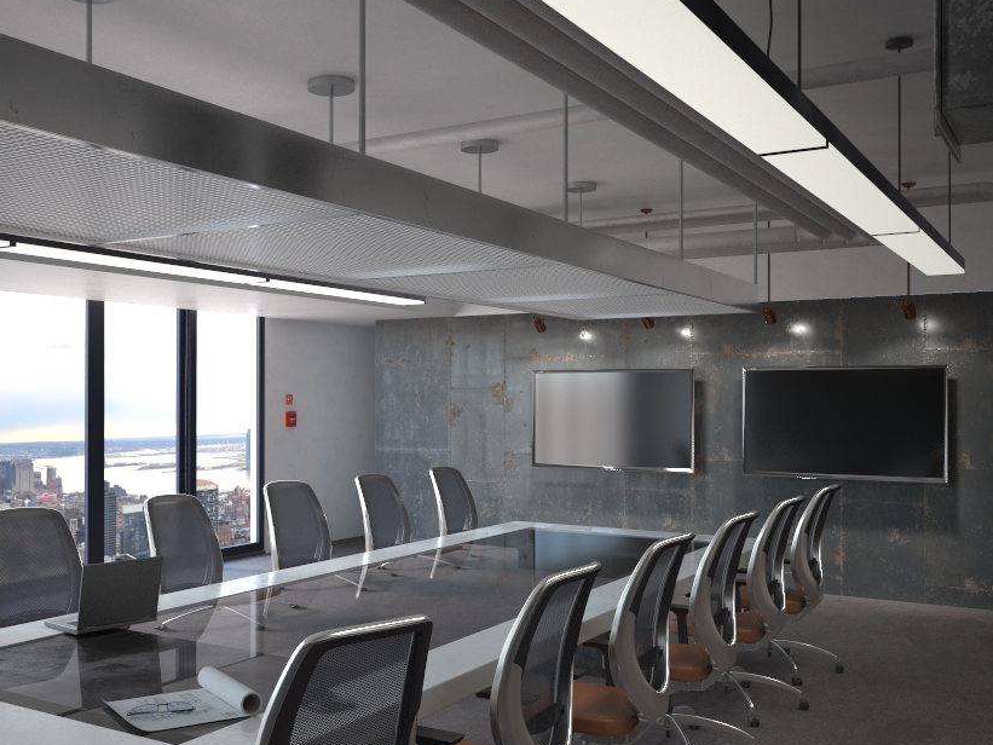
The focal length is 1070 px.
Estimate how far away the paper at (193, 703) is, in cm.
322.1
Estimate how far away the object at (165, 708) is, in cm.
314.0
